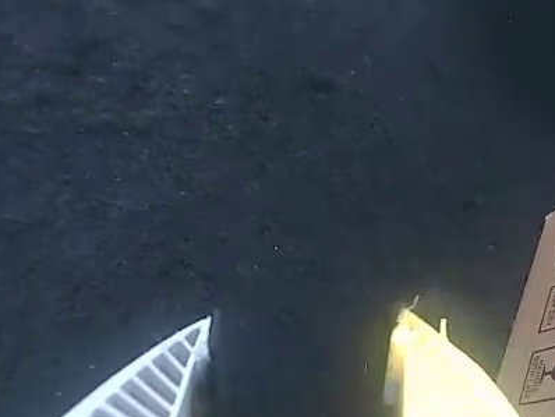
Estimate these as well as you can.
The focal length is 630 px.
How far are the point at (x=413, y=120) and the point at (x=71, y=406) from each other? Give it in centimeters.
17.4

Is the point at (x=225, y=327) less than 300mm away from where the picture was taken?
yep

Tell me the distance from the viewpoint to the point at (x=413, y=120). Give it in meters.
0.266

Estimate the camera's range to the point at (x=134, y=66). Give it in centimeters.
21.3

